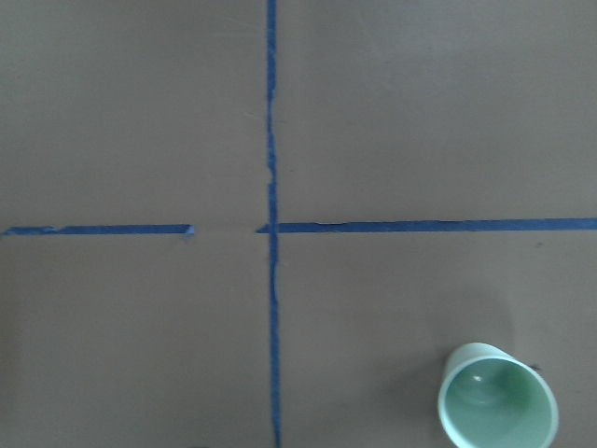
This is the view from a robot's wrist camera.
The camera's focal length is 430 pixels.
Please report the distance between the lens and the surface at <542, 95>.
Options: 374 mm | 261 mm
374 mm
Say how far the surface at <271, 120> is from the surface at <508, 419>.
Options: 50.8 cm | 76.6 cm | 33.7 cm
33.7 cm
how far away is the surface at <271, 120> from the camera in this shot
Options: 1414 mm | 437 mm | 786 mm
437 mm
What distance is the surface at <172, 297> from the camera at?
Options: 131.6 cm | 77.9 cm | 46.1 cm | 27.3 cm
46.1 cm
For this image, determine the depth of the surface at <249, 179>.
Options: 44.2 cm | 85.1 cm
44.2 cm
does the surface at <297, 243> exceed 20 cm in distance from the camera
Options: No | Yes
Yes
